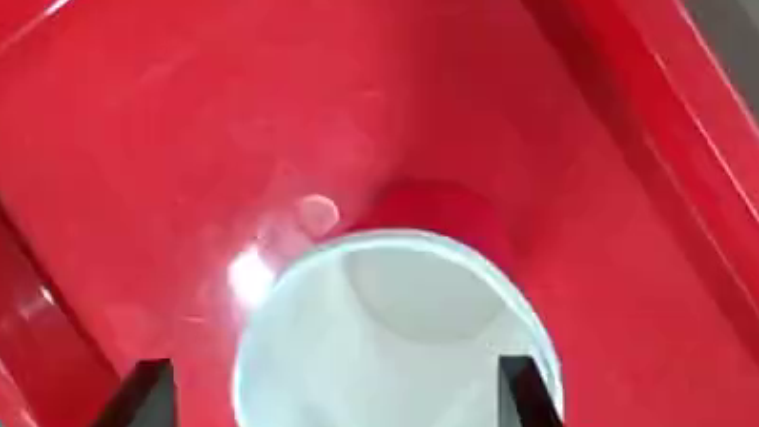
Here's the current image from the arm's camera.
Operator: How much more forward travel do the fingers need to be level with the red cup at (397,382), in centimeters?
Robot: Roughly 6.2 cm.
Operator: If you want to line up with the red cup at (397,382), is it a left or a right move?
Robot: The answer is right.
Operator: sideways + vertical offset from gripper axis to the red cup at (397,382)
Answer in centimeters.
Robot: Go 1.3 cm to the right and 3.2 cm down.
